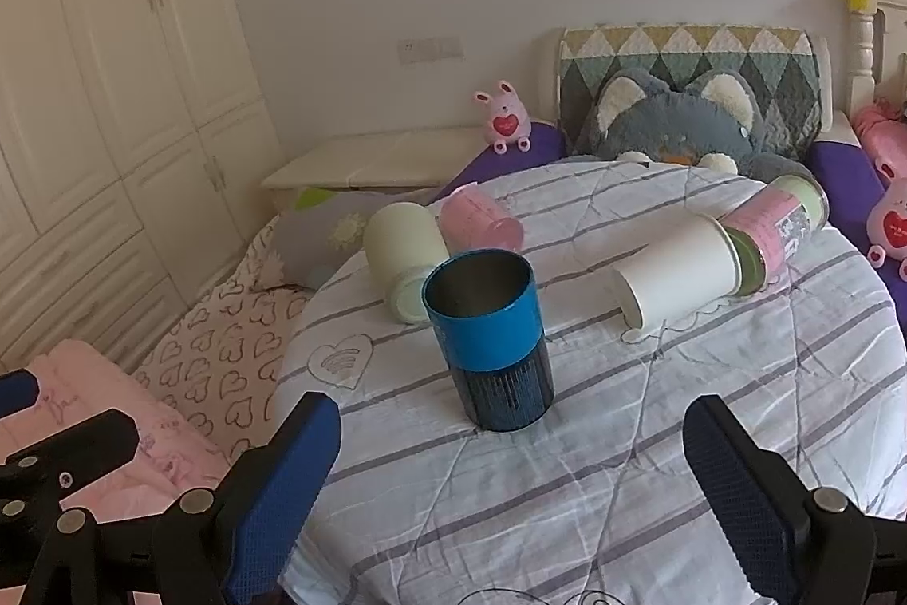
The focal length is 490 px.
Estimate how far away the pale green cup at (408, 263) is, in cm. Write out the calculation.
True span ≈ 7.0 cm
Opposite edges: (373, 277), (446, 249)
Apparent span = √((446 − 373)² + (277 − 249)²) = 78 px
Distance = focal length × true span ÷ apparent span = 490 × 7.0 ÷ 78 = 44.0 cm
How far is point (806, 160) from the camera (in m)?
0.935
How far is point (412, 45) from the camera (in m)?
1.526
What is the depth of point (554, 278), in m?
0.452
